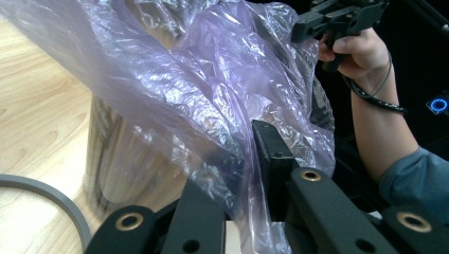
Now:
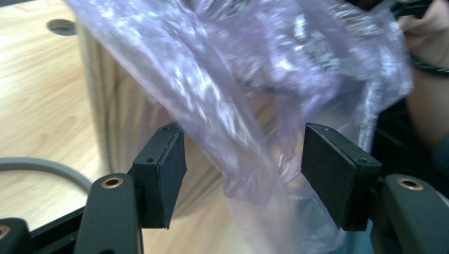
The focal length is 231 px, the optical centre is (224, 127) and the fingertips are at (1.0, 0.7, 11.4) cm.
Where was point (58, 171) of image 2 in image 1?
[38, 190]
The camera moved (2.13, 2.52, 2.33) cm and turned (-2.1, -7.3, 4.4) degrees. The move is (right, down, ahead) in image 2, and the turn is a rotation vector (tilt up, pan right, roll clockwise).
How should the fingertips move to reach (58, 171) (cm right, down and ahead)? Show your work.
Match in image 1: (38, 190)
Lens distortion: small
With the camera's turn undone = (38, 190) rotated by (2.1, 7.3, -4.4) degrees = (88, 188)
Disparity in x = 88 - 58 = 30 px
Pixels from centre = 88 - 224 = -136 px
Depth = (focal length * move right - pixels from centre * move ahead) / disparity = (231 * 2.13 - (-136) * 2.33) / 30 = (492.03 - (-316.88)) / 30 = 808.91 / 30 = 27.0 cm
Right of the camera ~ -19.6 cm
Down from the camera ~ 5.3 cm
Offset = (right, down, depth) - fingertips = (-19.6, 5.3, 27.0) - (1.0, 0.7, 11.4) = (-20.6, 4.6, 15.6) cm
Between the fingers? no
